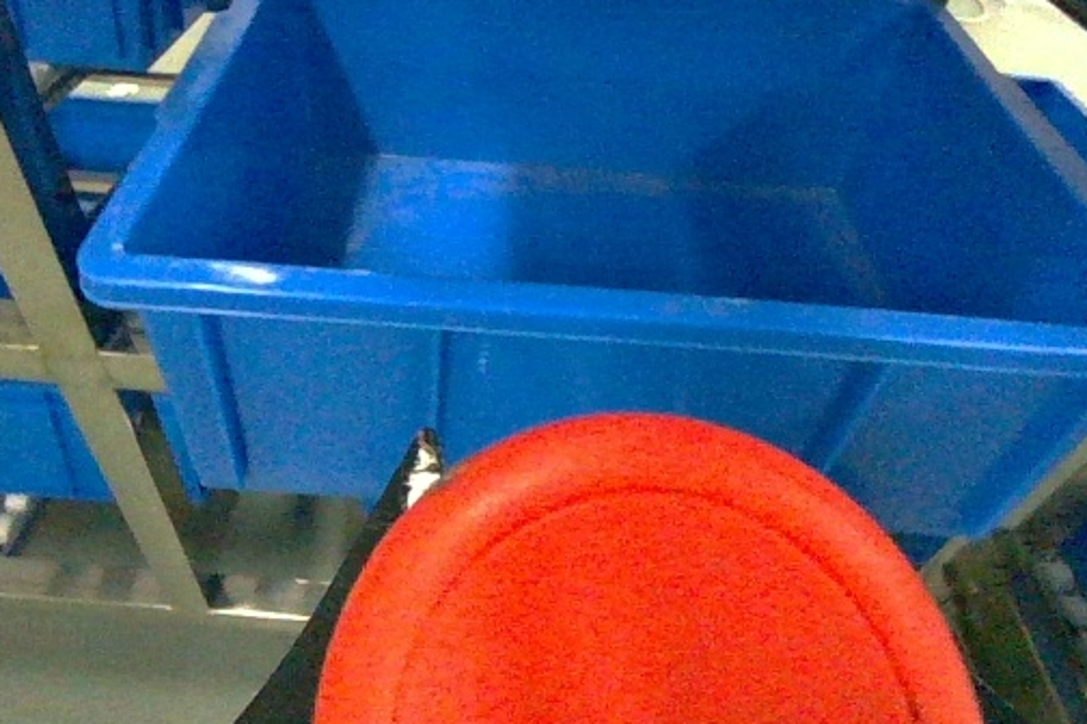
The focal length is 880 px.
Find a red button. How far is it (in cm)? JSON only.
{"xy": [648, 623], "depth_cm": 7.0}
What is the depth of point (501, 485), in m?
0.070
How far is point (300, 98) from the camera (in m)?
0.586
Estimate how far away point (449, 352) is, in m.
0.348
